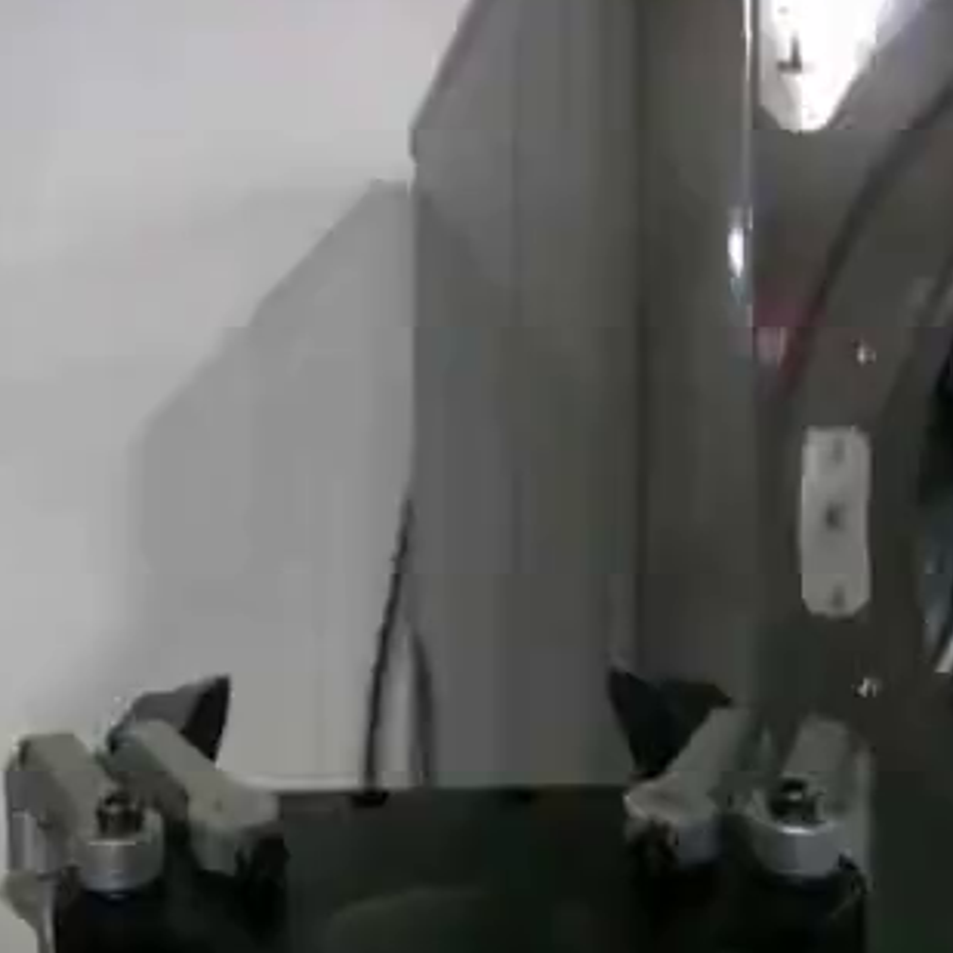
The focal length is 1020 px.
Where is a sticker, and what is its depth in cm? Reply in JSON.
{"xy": [837, 445], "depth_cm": 46.8}
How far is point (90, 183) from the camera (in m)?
1.110
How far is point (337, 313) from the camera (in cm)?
114.1
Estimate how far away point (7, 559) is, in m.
1.028
